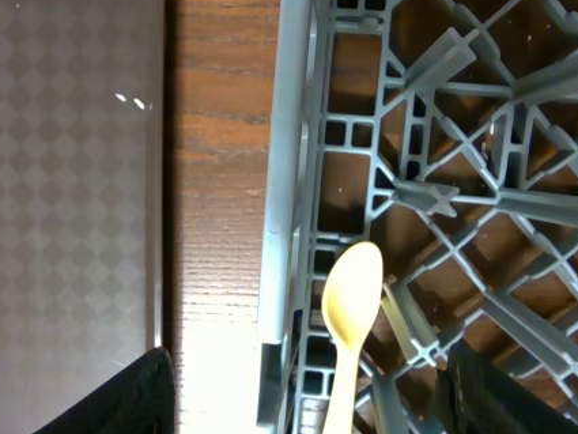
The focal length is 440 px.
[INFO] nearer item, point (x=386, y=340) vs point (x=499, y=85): point (x=499, y=85)
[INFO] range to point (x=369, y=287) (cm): 22
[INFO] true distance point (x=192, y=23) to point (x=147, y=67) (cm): 3
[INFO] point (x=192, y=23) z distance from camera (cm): 24
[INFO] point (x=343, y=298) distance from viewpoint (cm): 22
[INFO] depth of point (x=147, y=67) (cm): 24
